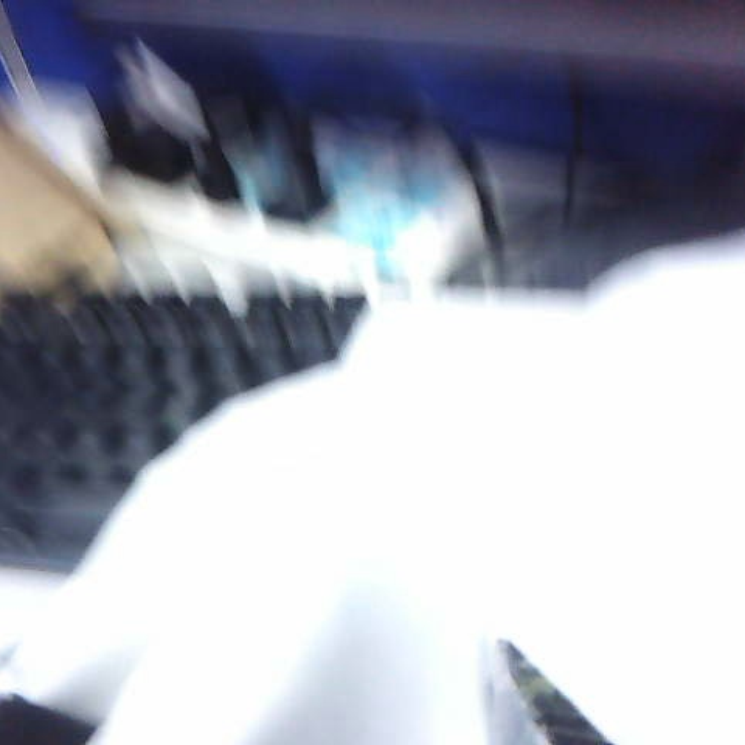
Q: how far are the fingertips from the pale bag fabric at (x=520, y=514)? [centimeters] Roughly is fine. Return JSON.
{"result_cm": 10}
